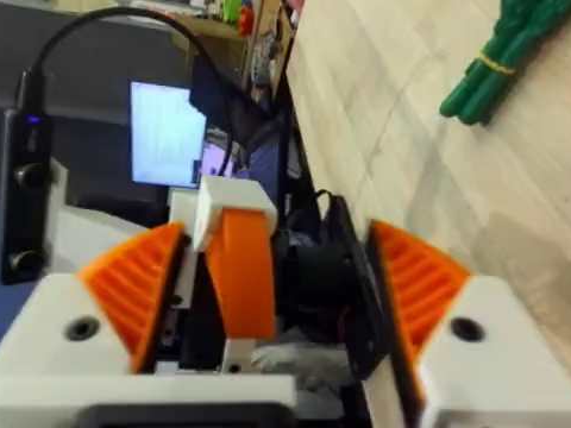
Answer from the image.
Q1. At what distance from the camera does the green bundled vegetable seen at [504, 54] appear (centimetres)?
A1. 25.5

Q2. How far is point [326, 171] away from the green bundled vegetable seen at [504, 54] (centimetres)?
A2. 32.1

Q3. How far do you reckon point [507, 177] is from point [100, 172] (centimetres)?
A3. 252.1

Q4. Please determine how far apart point [488, 411] and point [155, 175] are. [centimetres]
A4. 195.2

